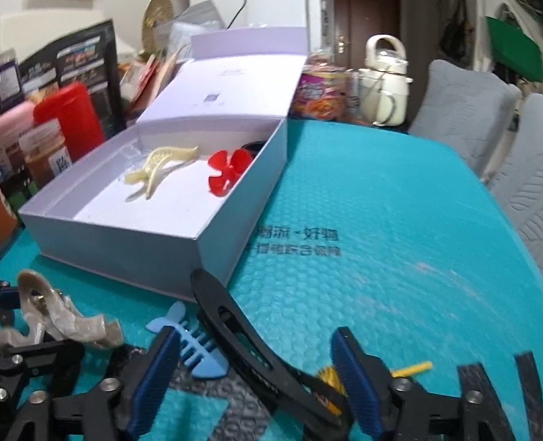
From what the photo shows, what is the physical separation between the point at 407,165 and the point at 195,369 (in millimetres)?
331

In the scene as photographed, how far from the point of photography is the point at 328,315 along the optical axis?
0.159 meters

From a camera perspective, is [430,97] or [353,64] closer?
[430,97]

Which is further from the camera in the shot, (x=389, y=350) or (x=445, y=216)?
(x=445, y=216)

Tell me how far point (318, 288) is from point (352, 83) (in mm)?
418

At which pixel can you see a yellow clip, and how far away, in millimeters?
[331, 383], 104 millimeters

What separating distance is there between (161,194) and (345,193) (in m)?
0.198

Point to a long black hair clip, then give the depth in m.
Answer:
(257, 353), 0.125 m

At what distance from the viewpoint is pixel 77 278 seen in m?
0.184

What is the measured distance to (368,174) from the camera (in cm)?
30.0

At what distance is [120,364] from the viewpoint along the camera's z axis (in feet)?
0.421

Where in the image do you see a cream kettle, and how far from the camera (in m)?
(385,78), 0.408 m

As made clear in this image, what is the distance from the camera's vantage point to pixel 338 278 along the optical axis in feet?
0.598

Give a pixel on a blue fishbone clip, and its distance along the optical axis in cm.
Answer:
(192, 344), 13.6 cm

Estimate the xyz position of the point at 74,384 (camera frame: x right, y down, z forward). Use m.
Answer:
(-0.126, 0.100, 0.112)

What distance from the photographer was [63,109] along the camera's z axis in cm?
28.6

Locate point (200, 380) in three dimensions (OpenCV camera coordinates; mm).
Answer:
(-39, 88, 125)

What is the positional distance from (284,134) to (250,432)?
28.6cm

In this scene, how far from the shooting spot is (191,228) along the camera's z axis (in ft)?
0.754

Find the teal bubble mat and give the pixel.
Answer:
(392, 231)

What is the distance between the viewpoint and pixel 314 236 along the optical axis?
0.720ft
